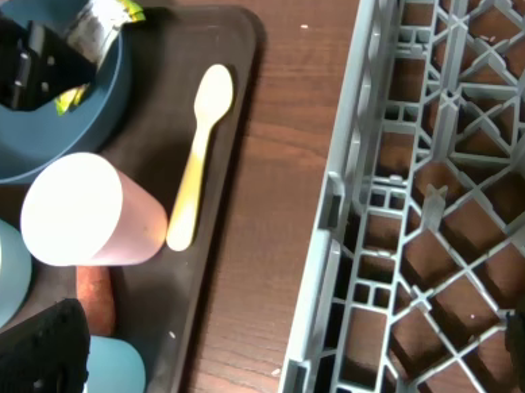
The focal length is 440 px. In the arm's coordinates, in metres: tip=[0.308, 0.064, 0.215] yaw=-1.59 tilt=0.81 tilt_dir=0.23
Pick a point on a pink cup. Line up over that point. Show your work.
Pink cup: at (85, 210)
Spot straight below the gripper: (372, 336)
Error right in the picture ≈ -0.174 m
Error up in the picture ≈ 0.076 m
Picture right, in the arm's axes = (cos(yaw), sin(yaw)) = (cos(-1.59), sin(-1.59)) = (-0.019, -1.000)
Picture up, in the arm's axes = (-sin(yaw), cos(yaw)) = (1.000, -0.019)
Move = error right × picture right + error up × picture up = -0.174 × (-0.019, -1.000) + 0.076 × (1.000, -0.019) = (0.079, 0.173) m
Goal = tip + move = (0.308, 0.064) + (0.079, 0.173) = (0.387, 0.237) m
Length of the move = √(0.079² + 0.173²) = 0.190 m
Already lined up (within 0.02 m)? 0.190 ≥ 0.02, so no
